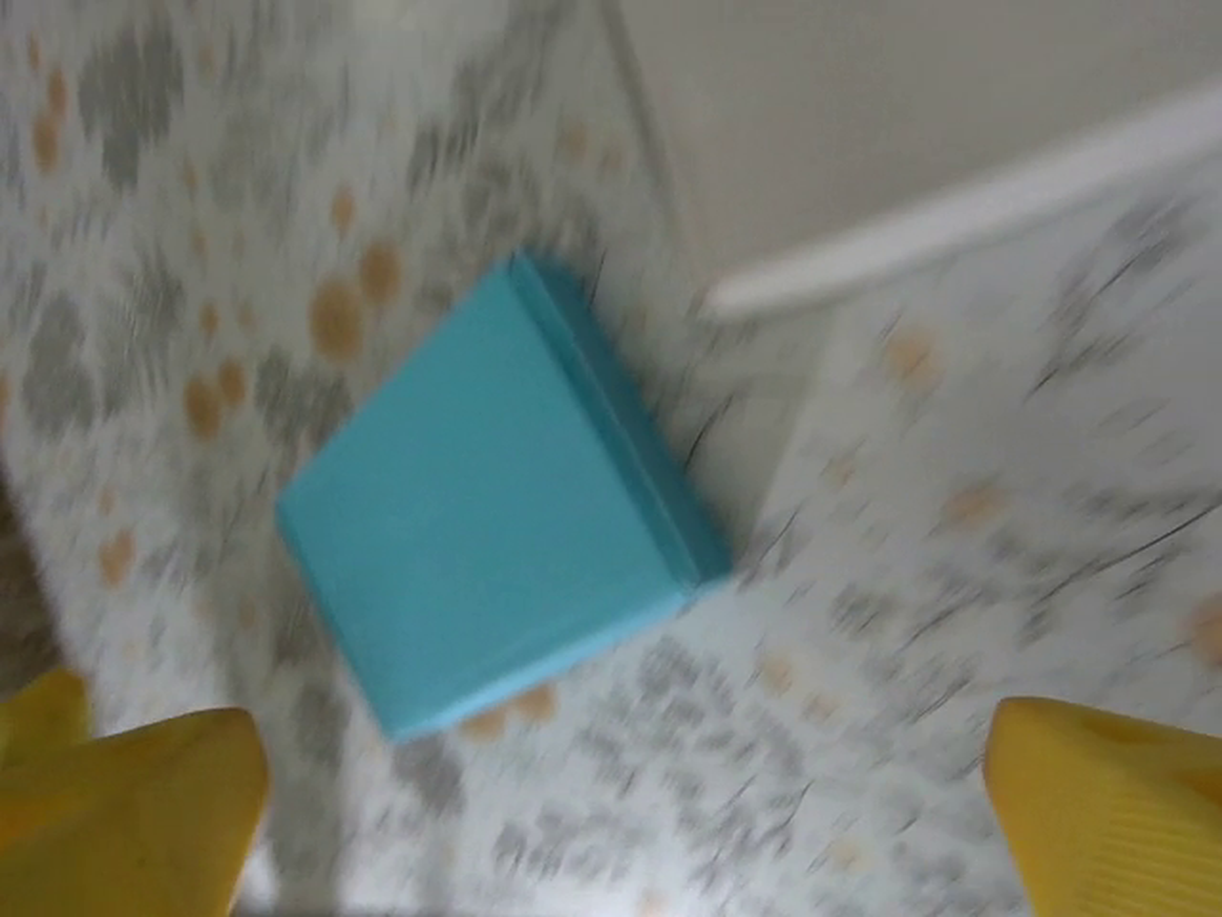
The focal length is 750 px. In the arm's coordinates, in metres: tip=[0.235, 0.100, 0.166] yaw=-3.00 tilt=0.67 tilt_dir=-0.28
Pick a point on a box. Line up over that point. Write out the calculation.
Box: pixel (487, 516)
Where the gripper would land: (933, 495)
Gap right in the picture ≈ -0.150 m
Gap up in the picture ≈ -0.019 m
Picture right, in the arm's axes = (cos(yaw), sin(yaw)) = (cos(-3.00), sin(-3.00)) = (-0.990, -0.141)
Picture up, in the arm's axes = (-sin(yaw), cos(yaw)) = (0.141, -0.990)
Move = gap right * picture right + gap up * picture up = -0.150 * (-0.990, -0.141) + (-0.019) * (0.141, -0.990) = (0.146, 0.040) m
Target = tip + move = (0.235, 0.100) + (0.146, 0.040) = (0.381, 0.140) m
Distance to move = sqrt(0.146^2 + 0.040^2) = 0.151 m
Lined up before moving (within 0.02 m)? 0.151 >= 0.02, so no
